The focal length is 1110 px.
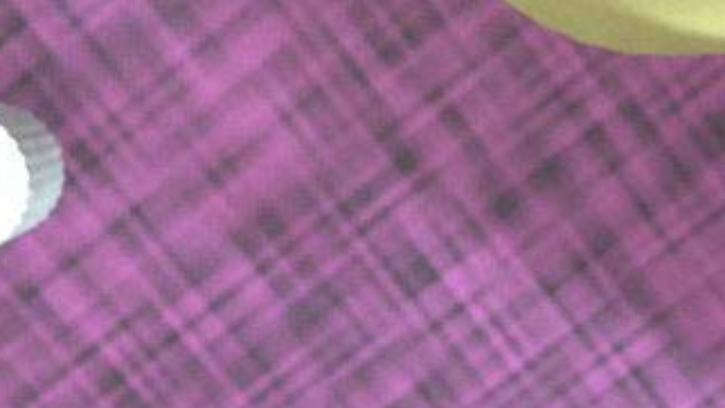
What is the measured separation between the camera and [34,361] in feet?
0.54

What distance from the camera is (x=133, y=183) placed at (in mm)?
161

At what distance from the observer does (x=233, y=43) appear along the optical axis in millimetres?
159

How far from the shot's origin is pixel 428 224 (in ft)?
0.53

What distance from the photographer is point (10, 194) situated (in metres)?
0.14

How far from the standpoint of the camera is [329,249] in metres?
0.16

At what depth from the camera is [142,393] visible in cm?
16.4

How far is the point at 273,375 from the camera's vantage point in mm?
164
